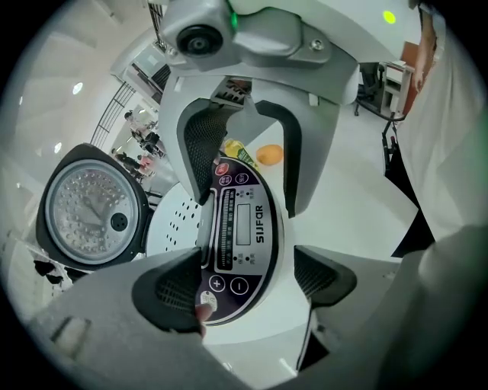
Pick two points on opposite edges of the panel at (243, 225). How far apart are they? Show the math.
Real size ~ 3.9 cm
Edges: (243, 204), (243, 244)
Size in pixels = 244 - 204 = 40 px
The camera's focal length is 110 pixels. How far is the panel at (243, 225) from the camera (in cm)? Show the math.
Depth = focal length * real size / size in pixels = 110 * 3.9 / 40 = 10.7 cm
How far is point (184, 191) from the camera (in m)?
0.269
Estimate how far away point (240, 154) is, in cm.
31.4
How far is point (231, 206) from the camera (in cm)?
11.7
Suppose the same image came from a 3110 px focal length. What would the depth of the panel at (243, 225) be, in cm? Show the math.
Depth = focal length * real size / size in pixels = 3110 * 3.9 / 40 = 303.2 cm
